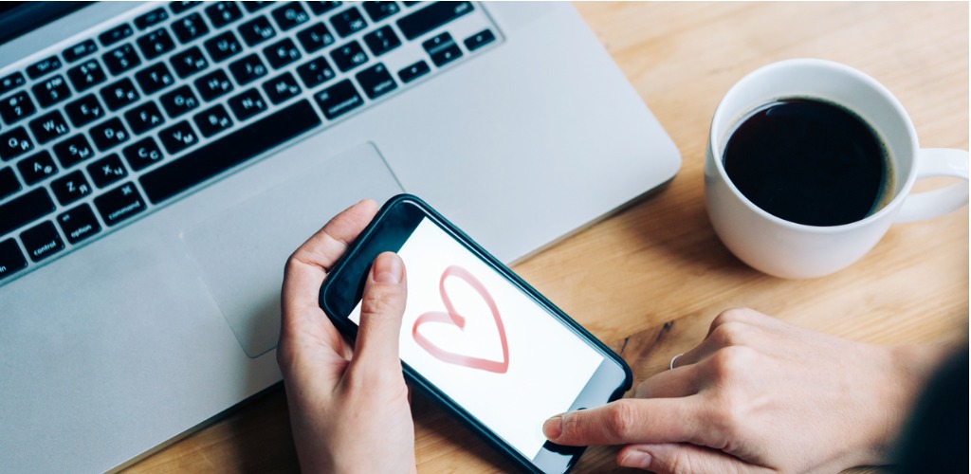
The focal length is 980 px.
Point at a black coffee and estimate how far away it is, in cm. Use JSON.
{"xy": [809, 163], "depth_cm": 41.2}
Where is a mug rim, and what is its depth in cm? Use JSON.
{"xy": [842, 70], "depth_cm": 40.4}
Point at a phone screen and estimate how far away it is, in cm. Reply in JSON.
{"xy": [487, 340], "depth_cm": 41.1}
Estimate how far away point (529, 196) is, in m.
0.434
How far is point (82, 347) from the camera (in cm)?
41.5
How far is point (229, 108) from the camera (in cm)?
44.2
